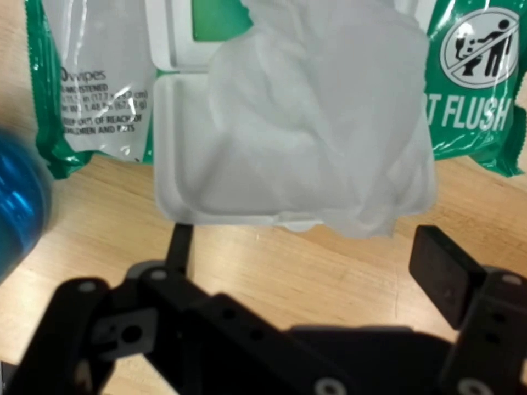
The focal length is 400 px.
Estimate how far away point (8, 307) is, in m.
0.273
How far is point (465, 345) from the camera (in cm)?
8.2
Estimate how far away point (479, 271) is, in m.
0.127
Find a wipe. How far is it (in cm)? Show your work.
Position in the image: (317, 75)
Edges: (212, 118), (425, 118)
Size in the image = 425 - 212 = 213 px
Actual size: about 8.0 cm
Distance from the camera = focal length * actual size / size in the image = 400 * 8.0 / 213 = 15.0 cm
